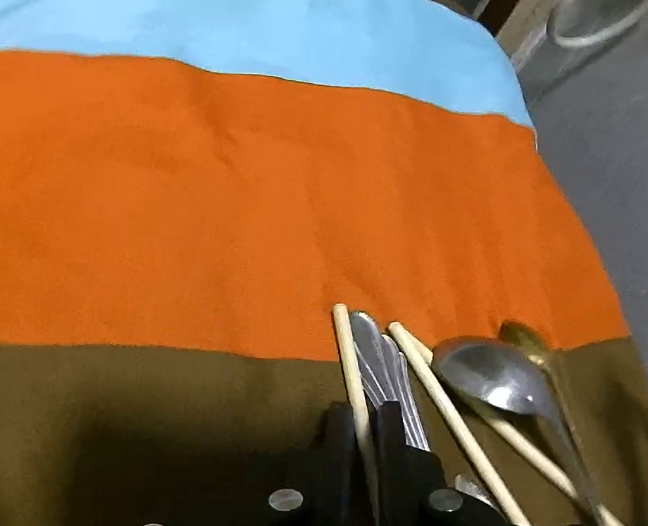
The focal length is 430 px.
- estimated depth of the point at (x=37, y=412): 9.6 cm
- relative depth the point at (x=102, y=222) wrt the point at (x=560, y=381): -2.8 cm
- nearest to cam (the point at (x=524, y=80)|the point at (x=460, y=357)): the point at (x=460, y=357)
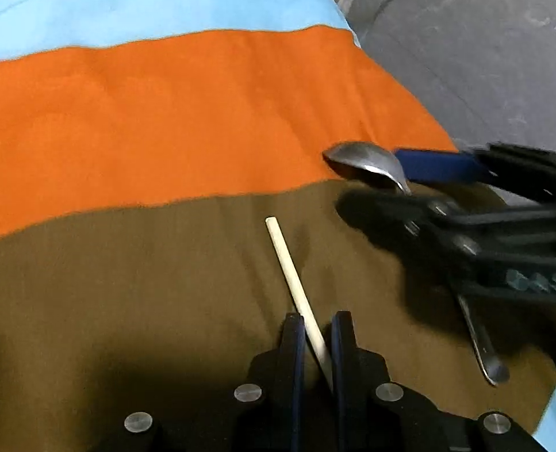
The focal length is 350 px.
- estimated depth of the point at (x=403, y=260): 15.4 cm
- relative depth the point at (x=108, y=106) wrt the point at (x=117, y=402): 7.4 cm
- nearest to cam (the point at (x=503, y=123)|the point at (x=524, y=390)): the point at (x=524, y=390)
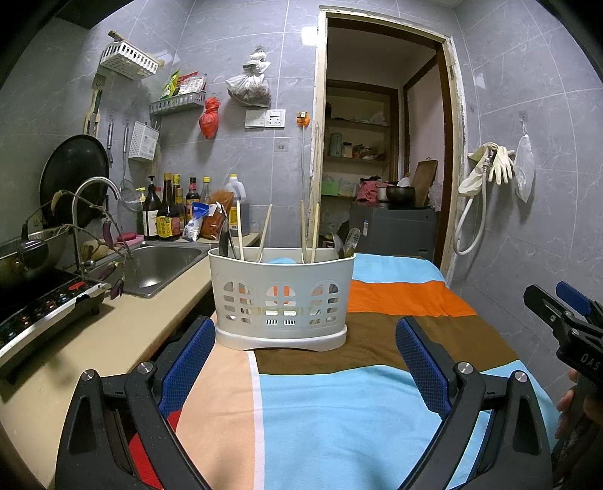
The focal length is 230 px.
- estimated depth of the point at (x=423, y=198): 142.4 cm
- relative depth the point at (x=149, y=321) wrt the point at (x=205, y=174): -62.5 cm
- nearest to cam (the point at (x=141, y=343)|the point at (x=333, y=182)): the point at (x=141, y=343)
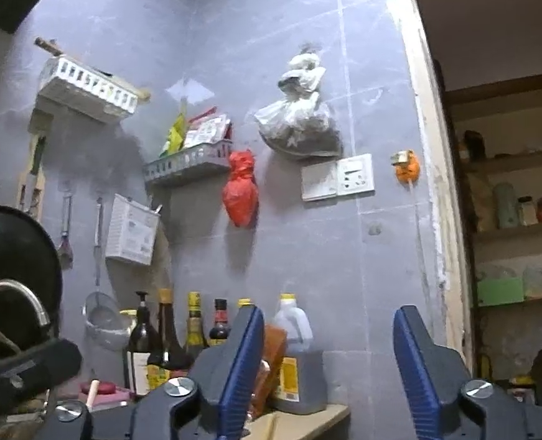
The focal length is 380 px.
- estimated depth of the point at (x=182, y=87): 124.0 cm
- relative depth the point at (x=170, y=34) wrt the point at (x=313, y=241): 34.5 cm
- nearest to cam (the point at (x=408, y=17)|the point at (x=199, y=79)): the point at (x=408, y=17)
